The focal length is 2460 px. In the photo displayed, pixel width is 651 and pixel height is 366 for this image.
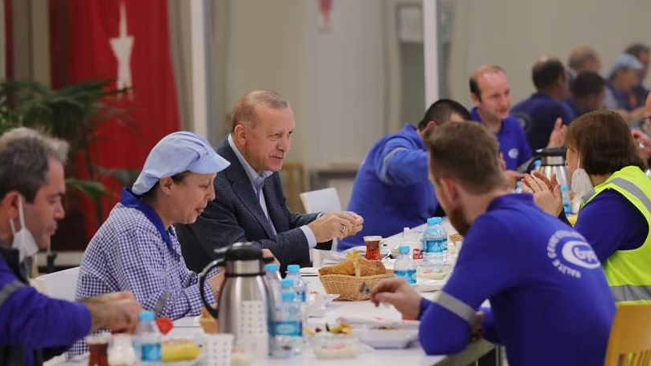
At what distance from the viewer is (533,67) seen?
16.3 metres

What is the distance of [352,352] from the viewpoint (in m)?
5.41

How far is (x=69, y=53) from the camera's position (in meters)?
17.5

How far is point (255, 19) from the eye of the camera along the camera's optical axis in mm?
17035

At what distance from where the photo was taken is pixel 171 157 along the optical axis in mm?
6589

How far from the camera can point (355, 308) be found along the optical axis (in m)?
6.77

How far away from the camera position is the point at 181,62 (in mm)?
17303

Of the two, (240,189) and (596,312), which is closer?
(596,312)

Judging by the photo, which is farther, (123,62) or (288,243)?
(123,62)

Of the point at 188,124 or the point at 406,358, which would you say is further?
the point at 188,124

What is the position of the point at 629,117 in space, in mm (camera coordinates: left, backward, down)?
(-2005, -16236, -429)

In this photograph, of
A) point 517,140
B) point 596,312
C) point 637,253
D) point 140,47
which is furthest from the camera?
point 140,47

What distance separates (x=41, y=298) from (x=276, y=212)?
13.5 feet

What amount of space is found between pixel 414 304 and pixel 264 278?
377 millimetres

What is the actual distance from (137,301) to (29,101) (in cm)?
1033

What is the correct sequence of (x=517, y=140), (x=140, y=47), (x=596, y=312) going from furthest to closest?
(x=140, y=47)
(x=517, y=140)
(x=596, y=312)

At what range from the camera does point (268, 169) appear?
8.84 metres

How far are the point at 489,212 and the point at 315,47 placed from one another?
11598 mm

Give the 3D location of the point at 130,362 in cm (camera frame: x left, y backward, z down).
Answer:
(40, -509, 37)

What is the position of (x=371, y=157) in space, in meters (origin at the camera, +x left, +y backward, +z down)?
(-0.21, -11.38, -0.12)

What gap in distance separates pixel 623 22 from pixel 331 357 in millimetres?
10875

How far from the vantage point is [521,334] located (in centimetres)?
533

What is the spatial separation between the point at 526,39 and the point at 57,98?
10.3 feet
